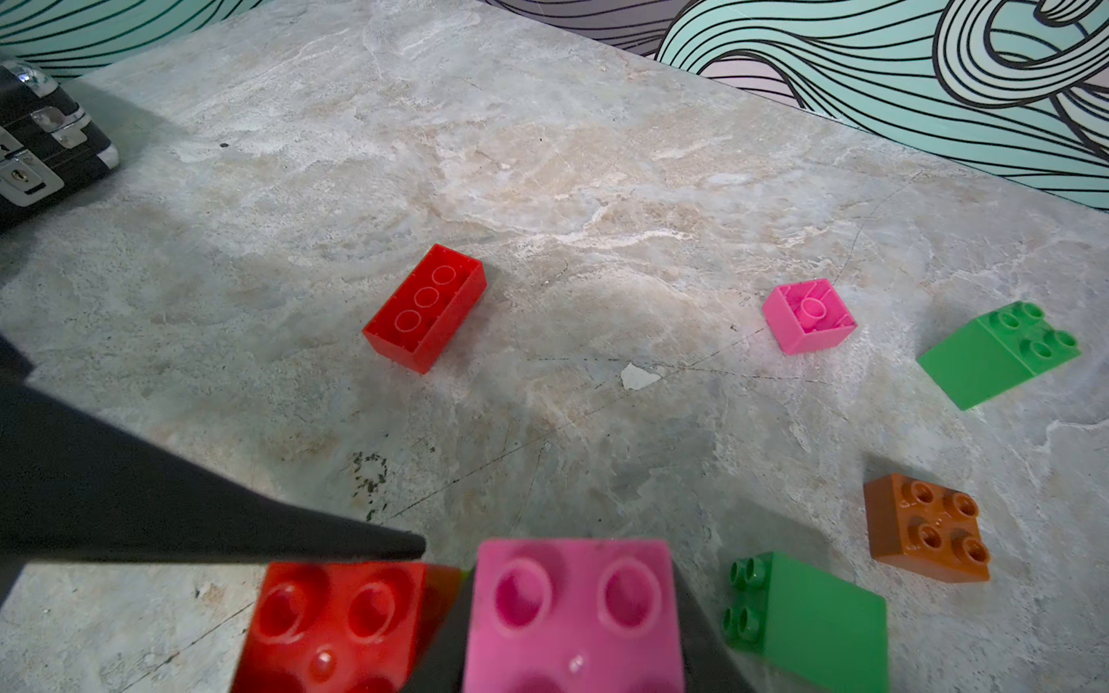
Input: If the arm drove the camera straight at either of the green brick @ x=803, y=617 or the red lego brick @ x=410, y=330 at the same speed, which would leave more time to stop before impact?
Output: the red lego brick
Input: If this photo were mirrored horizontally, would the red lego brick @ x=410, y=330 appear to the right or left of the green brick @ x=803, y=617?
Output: right
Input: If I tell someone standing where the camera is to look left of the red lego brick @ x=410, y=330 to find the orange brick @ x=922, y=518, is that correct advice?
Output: no
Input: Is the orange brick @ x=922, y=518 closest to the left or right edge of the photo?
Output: right
